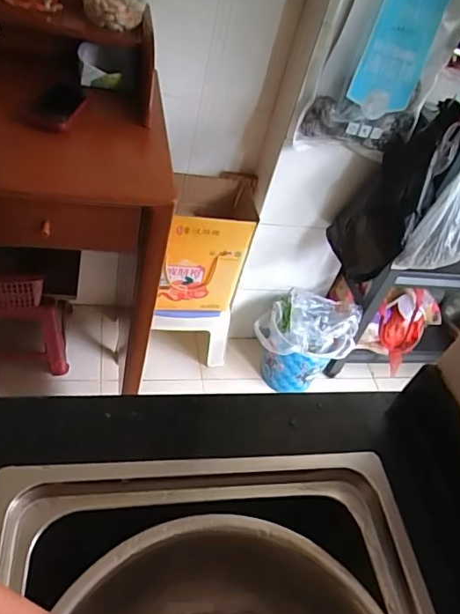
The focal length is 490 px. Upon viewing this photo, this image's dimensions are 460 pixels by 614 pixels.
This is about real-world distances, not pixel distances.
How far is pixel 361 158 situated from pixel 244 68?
36.2cm

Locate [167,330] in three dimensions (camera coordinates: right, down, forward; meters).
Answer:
(-0.181, 0.069, 1.441)

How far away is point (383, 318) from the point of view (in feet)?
4.941

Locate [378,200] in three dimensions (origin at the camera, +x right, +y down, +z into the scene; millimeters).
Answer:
(374, -268, 1233)

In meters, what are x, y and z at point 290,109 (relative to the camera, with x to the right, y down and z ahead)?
(0.154, -0.499, 1.243)

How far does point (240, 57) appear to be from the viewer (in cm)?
117.8

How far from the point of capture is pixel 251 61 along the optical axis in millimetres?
1201

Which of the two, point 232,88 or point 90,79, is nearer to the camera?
point 90,79

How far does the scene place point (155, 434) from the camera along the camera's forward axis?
52.4cm

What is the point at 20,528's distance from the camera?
0.450 m

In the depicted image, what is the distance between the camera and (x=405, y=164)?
3.839 feet

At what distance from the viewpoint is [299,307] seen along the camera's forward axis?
1415mm

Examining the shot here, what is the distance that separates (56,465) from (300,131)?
919mm

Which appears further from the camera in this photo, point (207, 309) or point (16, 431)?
point (207, 309)

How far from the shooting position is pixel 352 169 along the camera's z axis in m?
1.237

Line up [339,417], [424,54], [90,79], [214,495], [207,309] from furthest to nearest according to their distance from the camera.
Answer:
[207,309] → [424,54] → [90,79] → [339,417] → [214,495]

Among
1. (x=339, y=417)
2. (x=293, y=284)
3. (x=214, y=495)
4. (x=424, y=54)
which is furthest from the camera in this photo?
(x=293, y=284)

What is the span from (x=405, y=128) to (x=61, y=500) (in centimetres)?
110.5

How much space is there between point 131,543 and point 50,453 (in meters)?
0.115

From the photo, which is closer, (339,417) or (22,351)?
(339,417)

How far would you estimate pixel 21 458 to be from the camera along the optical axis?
473mm

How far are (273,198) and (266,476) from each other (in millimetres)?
925

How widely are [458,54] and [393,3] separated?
38.6 cm
